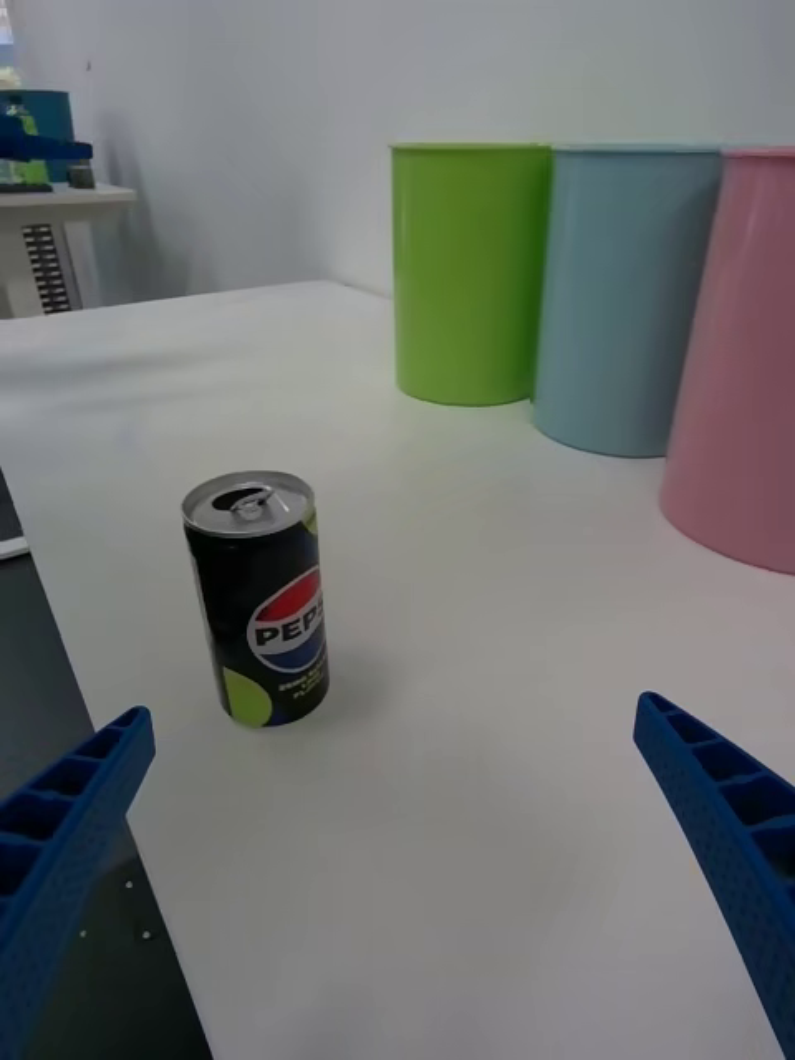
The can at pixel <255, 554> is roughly 48mm across.
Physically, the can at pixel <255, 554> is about 111mm in length.
